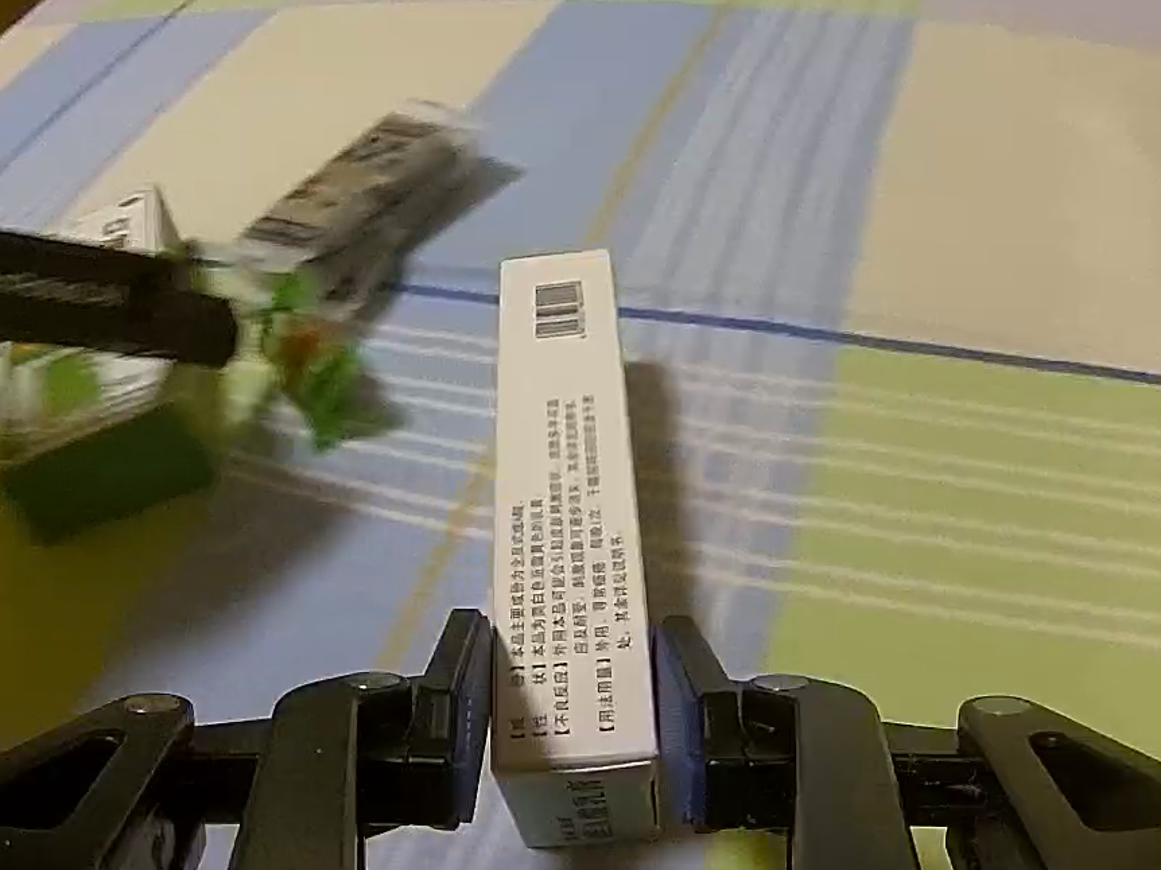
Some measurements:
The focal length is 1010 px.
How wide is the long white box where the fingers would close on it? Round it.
2 cm
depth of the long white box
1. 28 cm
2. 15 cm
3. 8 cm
2
